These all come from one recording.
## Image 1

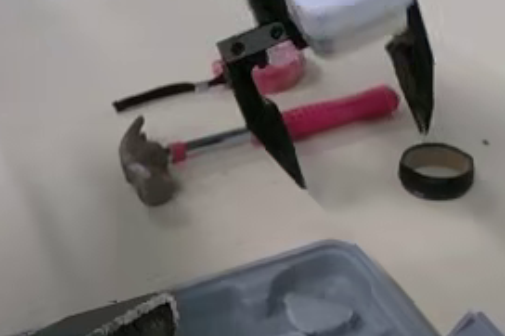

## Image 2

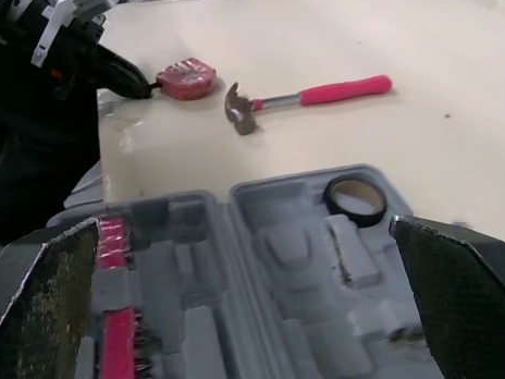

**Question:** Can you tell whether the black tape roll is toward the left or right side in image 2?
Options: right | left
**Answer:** right

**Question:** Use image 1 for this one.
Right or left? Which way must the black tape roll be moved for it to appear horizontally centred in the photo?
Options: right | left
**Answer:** left

